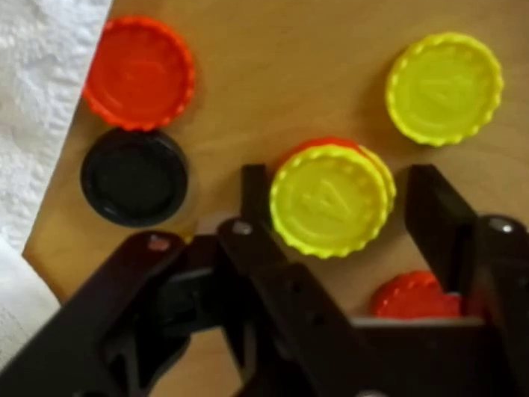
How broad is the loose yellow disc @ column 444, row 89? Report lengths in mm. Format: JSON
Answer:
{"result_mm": 32}
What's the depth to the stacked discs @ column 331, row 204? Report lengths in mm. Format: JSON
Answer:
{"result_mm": 157}
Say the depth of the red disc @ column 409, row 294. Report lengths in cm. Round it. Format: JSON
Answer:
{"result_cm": 18}
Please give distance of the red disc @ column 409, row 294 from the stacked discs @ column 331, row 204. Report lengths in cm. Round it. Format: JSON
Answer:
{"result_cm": 5}
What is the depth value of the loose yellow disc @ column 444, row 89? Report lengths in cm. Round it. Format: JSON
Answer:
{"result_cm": 15}
